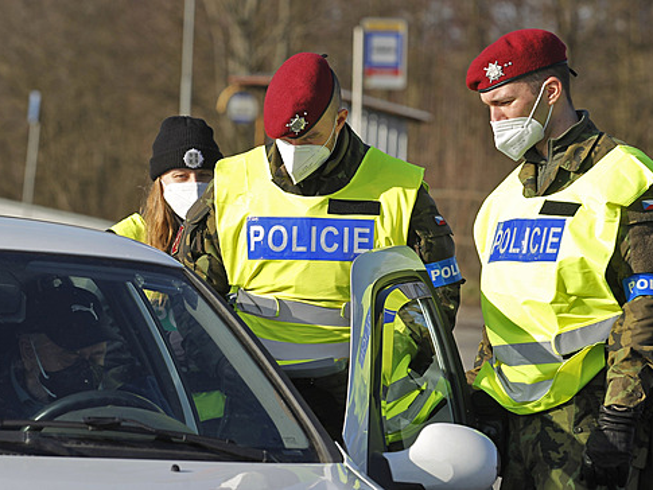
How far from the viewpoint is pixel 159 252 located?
22.0 ft

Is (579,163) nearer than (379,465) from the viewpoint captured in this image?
No

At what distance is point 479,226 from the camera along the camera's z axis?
25.2 ft

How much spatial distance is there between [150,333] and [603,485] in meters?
1.37

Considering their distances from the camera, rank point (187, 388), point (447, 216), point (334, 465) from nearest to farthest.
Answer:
point (334, 465), point (187, 388), point (447, 216)

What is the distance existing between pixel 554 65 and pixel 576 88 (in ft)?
138

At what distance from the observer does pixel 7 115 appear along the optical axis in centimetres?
7249

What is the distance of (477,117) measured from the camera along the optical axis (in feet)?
165

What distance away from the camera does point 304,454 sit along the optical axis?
5371 millimetres

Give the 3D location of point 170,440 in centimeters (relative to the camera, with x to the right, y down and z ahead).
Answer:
(-34, 43, 528)

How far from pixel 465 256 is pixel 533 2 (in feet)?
32.7

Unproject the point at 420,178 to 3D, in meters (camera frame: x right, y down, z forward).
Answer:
(0.31, -0.22, 7.90)

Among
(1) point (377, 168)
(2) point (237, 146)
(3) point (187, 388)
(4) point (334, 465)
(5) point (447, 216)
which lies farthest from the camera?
(2) point (237, 146)

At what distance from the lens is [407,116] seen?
28.4 m

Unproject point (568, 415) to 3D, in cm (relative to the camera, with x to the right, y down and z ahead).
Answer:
(68, 48, 687)

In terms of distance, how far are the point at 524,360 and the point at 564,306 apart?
0.30 m

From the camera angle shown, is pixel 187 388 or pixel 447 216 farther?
pixel 447 216

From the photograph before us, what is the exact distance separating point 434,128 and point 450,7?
4763 millimetres

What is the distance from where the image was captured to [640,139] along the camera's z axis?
4598 centimetres

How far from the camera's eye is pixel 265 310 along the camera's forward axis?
7585 mm

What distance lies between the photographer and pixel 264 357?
238 inches

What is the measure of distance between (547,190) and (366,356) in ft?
5.92
